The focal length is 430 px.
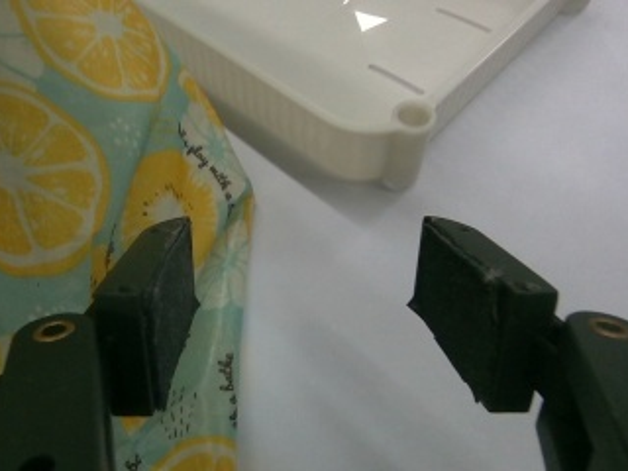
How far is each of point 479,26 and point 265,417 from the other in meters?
0.234

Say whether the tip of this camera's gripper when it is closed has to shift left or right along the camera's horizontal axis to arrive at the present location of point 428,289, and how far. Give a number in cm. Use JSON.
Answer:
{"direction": "right", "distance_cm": 2.6}

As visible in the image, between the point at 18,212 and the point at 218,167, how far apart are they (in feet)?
0.257

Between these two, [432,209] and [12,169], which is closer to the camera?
[12,169]

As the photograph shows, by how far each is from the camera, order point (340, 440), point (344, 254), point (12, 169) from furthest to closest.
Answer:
1. point (344, 254)
2. point (340, 440)
3. point (12, 169)

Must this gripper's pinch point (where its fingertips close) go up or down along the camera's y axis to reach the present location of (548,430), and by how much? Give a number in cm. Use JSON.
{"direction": "down", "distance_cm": 2.5}

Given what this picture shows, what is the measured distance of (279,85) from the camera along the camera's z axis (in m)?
0.180

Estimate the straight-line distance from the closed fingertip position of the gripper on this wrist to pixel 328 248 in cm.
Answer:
7.0

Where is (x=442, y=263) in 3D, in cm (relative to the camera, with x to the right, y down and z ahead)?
(2.7, 0.6, 9.3)

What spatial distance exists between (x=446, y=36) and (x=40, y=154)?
0.219 meters

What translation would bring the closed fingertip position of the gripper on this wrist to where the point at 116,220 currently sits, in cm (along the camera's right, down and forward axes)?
(-6.0, -1.1, 1.3)

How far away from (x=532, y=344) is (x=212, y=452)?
10.3cm

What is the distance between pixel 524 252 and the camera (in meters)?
0.177

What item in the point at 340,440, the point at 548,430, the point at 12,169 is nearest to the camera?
the point at 548,430

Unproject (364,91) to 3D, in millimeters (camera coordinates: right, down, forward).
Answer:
(26, -75, 224)

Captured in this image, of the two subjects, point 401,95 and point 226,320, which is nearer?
point 226,320

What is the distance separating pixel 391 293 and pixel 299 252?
41 mm

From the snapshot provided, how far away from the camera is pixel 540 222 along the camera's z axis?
7.26 inches

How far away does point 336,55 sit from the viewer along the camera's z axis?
240 mm

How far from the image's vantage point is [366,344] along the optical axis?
15.9 cm

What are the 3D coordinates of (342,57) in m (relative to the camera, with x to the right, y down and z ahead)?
(0.016, -0.099, 0.239)

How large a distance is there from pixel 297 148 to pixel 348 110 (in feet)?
0.117

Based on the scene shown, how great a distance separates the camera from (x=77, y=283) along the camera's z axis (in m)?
0.114

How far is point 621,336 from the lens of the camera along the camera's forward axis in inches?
2.73

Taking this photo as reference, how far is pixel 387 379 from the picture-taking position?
152 mm

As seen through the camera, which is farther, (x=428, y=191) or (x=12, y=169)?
(x=428, y=191)

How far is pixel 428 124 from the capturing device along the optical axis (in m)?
0.162
